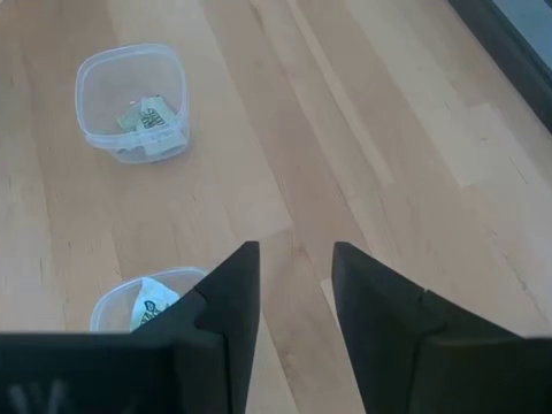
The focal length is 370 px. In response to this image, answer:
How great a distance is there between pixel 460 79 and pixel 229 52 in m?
0.22

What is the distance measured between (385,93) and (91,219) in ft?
0.91

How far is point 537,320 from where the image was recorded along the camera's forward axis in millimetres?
272

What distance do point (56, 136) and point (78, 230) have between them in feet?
0.32

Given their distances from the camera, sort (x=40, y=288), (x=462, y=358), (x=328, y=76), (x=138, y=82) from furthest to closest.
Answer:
(x=328, y=76) > (x=138, y=82) > (x=40, y=288) > (x=462, y=358)

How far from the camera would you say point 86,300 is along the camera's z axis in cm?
26.9

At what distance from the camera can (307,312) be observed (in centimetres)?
27.0

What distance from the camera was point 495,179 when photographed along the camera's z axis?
0.31 meters

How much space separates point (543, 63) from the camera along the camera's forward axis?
0.34 meters

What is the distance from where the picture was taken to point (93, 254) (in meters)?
0.28

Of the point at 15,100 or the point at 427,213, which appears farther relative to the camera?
the point at 15,100

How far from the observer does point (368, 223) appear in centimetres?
29.7

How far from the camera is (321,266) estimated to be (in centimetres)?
28.3

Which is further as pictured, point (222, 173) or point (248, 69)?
point (248, 69)

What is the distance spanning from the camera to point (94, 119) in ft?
0.98

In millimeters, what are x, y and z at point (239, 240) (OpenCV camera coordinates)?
(-28, 26, 289)

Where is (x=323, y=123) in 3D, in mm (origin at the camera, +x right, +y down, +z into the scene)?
(42, -74, 332)

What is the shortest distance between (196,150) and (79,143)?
0.341ft

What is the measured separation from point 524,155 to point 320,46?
0.21 m

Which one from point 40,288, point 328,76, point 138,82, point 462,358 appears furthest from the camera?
point 328,76

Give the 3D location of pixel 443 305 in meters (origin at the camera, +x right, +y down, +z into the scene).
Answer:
(0.031, 0.018, 0.070)

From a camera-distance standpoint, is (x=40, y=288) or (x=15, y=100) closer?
(x=40, y=288)

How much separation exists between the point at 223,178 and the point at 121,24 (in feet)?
0.69
